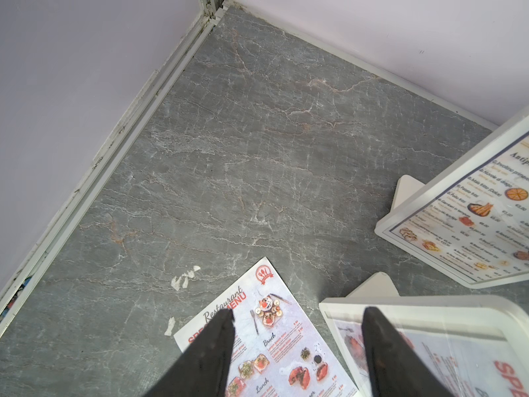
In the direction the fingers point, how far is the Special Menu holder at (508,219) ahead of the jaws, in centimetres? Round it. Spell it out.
thirteen centimetres
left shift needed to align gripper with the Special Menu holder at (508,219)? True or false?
false
